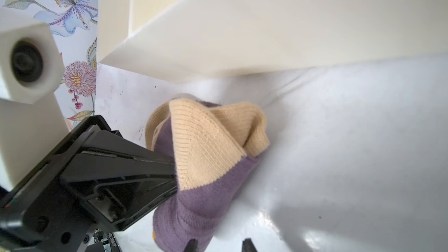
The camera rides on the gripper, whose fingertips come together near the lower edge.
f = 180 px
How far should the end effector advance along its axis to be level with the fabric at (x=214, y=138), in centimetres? About 1.9 centimetres
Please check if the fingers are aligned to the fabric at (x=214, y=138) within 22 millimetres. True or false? False
